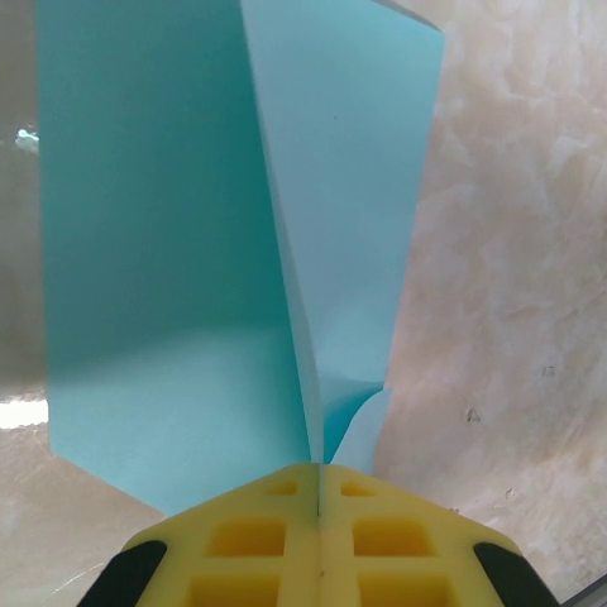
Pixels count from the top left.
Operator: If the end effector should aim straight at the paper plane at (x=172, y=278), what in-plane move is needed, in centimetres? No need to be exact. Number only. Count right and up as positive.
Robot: [-3, 3]
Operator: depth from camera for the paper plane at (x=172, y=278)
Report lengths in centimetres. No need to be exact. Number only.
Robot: 10
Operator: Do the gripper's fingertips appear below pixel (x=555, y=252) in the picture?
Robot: yes
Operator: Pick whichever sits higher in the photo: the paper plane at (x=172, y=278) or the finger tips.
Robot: the paper plane at (x=172, y=278)
